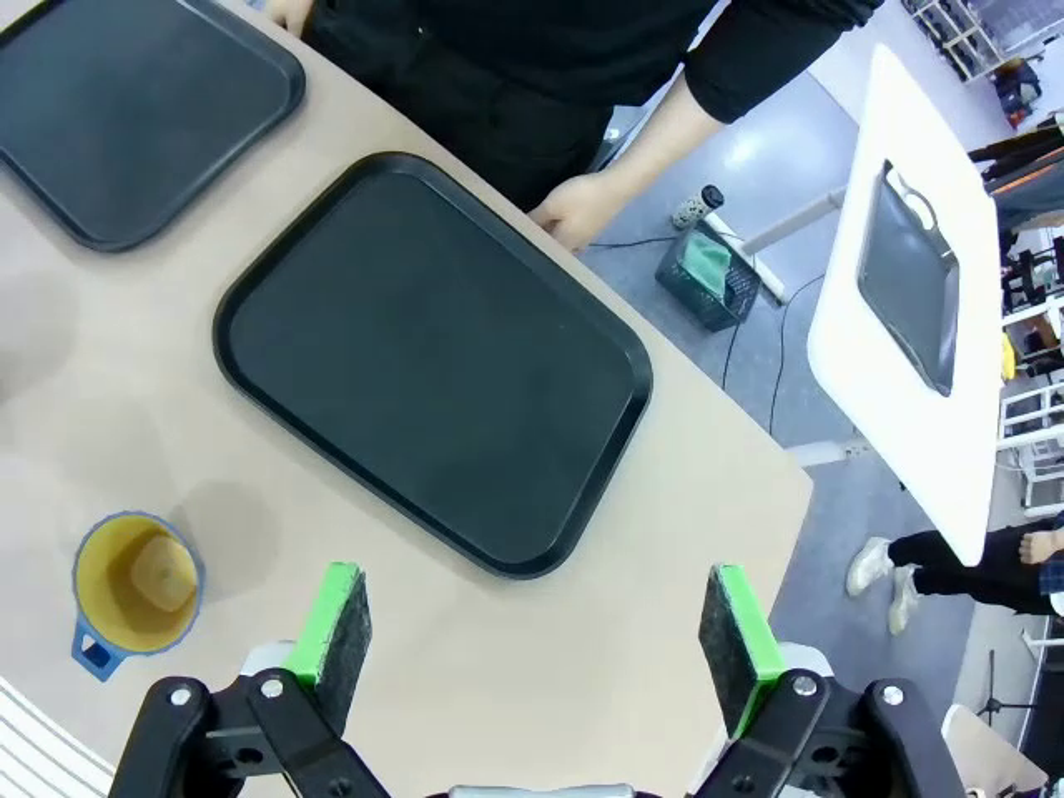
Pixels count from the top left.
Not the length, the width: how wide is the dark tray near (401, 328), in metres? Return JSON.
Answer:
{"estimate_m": 0.347}
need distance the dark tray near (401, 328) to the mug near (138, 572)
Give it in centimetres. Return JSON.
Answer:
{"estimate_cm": 28.1}
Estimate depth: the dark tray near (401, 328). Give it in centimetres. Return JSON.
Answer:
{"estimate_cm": 48.1}
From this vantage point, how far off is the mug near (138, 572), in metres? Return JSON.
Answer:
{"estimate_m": 0.347}
